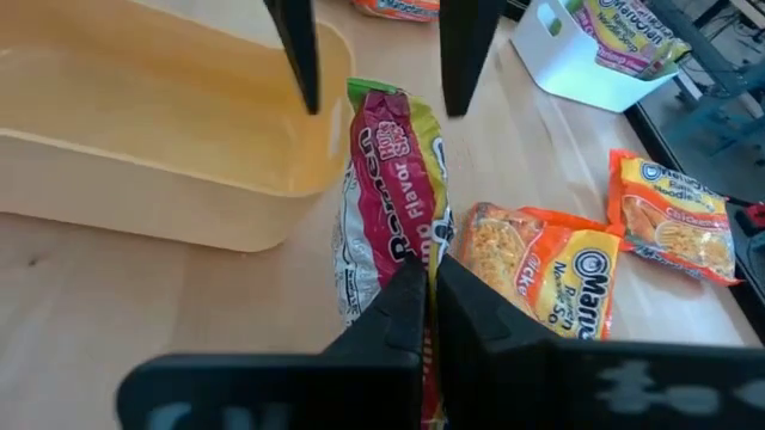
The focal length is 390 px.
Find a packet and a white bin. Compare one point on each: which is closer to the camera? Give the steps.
Packet: pixel (667, 210), depth ≈ 38.9 cm
White bin: pixel (564, 69), depth ≈ 47.3 cm
Comparison: 38.9 < 47.3
Answer: packet
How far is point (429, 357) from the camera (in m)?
0.09
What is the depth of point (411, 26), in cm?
45.8
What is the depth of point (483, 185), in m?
0.35
